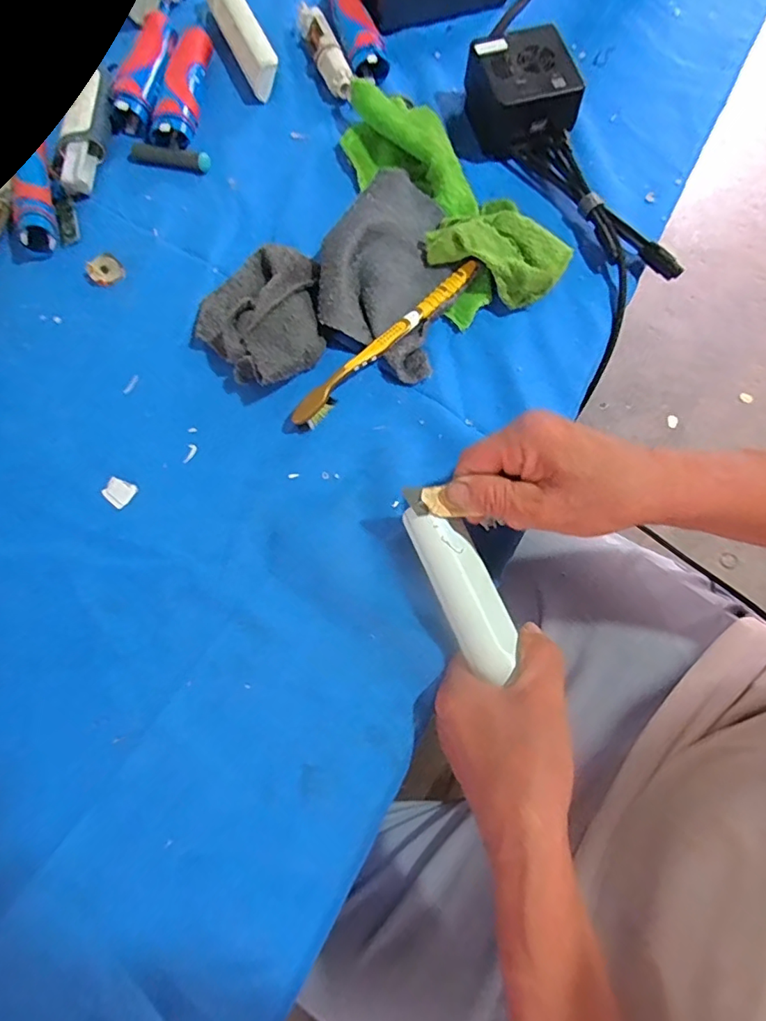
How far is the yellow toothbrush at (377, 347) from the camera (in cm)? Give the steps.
Opposite edges: (294, 426), (475, 260)
Physical span parallel to the image plane ≈ 18.3 cm
Apparent span = √((475 − 294)² + (426 − 260)²) = 246 px
Focal length ≈ 530 px
Depth = focal length × physical span / apparent span = 530 × 18.3 / 246 = 39.4 cm
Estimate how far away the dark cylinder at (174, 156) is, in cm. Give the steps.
Opposite edges: (130, 152), (211, 165)
Physical span parallel to the image plane ≈ 7.0 cm
Apparent span = √((211 − 130)² + (165 − 152)²) = 82 px
Depth = focal length × physical span / apparent span = 530 × 7.0 / 82 = 45.2 cm
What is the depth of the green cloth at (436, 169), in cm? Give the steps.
Opposite edges: (350, 83), (553, 287)
Physical span parallel to the image plane ≈ 22.8 cm
Apparent span = √((553 − 350)² + (287 − 83)²) = 288 px
Depth = focal length × physical span / apparent span = 530 × 22.8 / 288 = 42.0 cm
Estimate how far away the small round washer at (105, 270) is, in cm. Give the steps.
Opposite edges: (84, 271), (125, 271)
Physical span parallel to the image plane ≈ 3.2 cm
Apparent span = 125 − 84 = 41 px
Depth = focal length × physical span / apparent span = 530 × 3.2 / 41 = 41.4 cm
